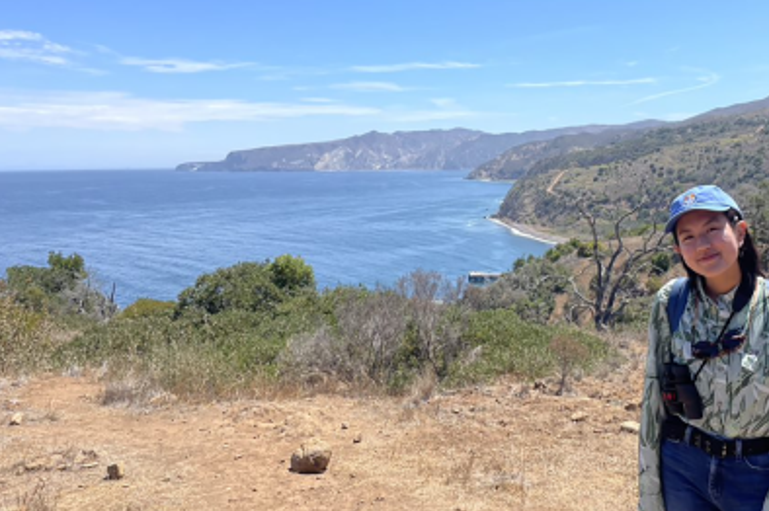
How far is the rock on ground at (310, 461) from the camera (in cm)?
424.2
